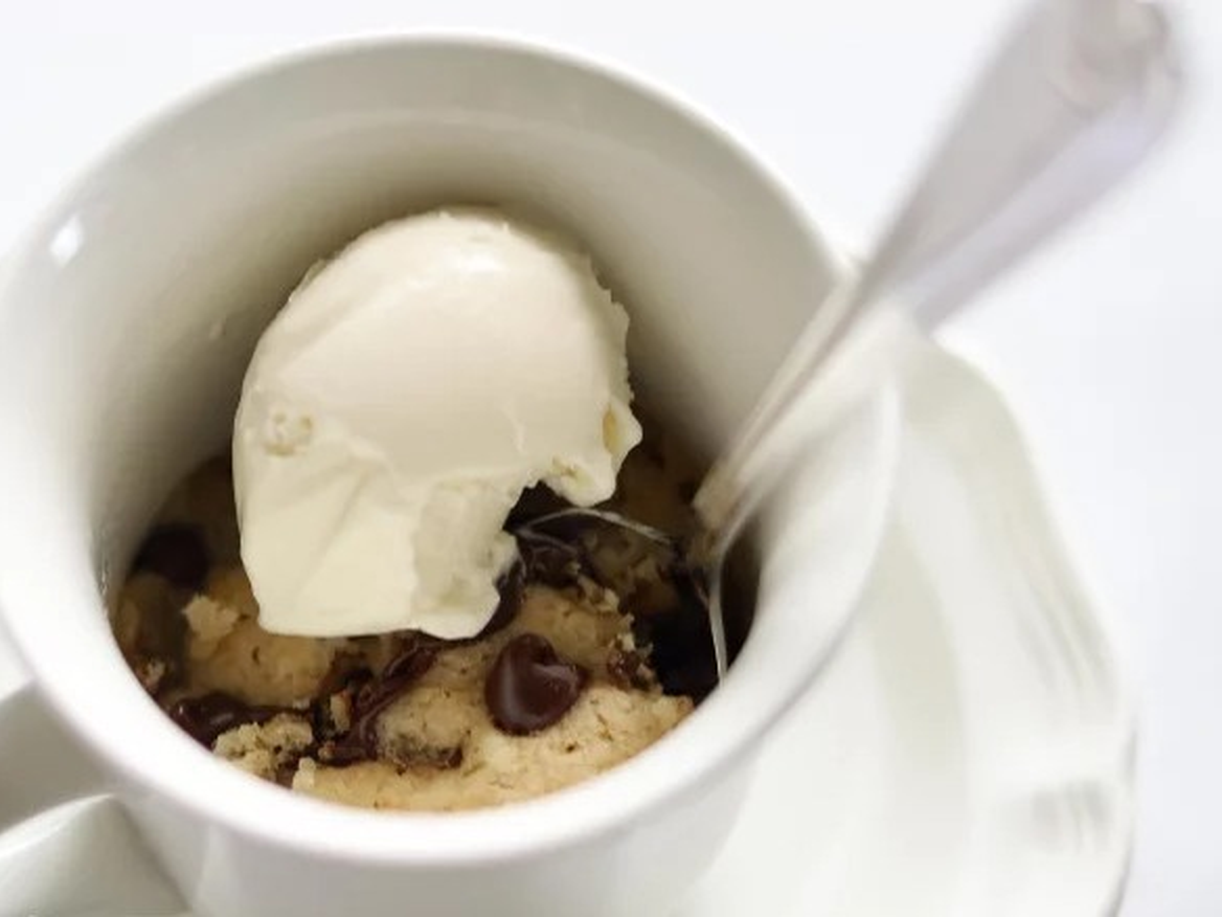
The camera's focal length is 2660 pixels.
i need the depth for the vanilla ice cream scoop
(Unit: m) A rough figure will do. 0.26 meters.
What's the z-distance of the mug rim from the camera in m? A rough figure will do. 0.23 meters.
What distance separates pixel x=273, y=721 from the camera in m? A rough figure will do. 0.27 meters.
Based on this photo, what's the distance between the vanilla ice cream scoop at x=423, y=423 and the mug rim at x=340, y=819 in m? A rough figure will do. 0.05 meters.
